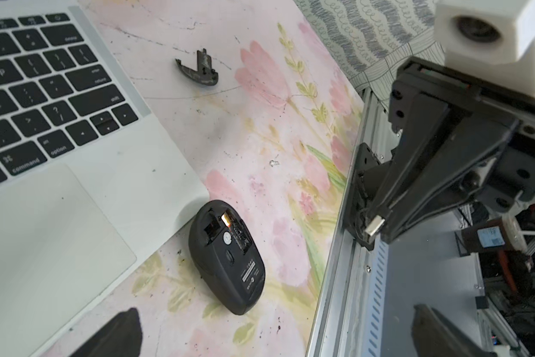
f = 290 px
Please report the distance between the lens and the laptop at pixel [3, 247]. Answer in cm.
Close to 17.0 cm.
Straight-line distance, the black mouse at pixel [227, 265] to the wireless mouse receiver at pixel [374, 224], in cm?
Roughly 13.2 cm in a straight line.
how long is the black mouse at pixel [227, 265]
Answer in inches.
Estimated 3.6 in.
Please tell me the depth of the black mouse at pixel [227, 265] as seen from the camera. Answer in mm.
It's roughly 242 mm from the lens.
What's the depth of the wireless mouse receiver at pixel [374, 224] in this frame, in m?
0.167 m, roughly.
